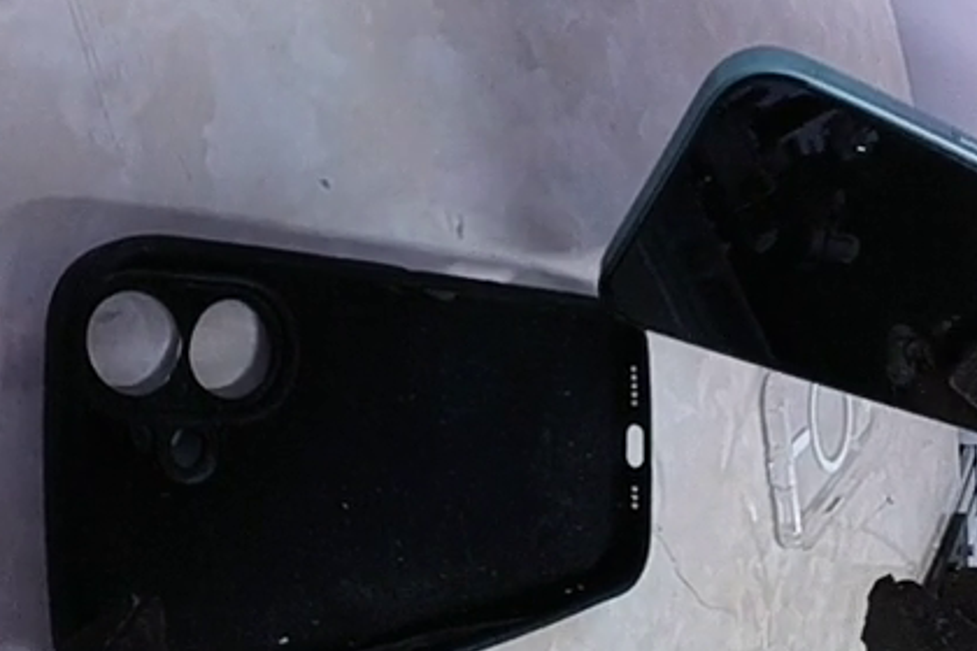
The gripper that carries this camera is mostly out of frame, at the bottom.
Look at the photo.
The Euclidean distance from the gripper fingertips to the black phone case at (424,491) is 6.7 centimeters.
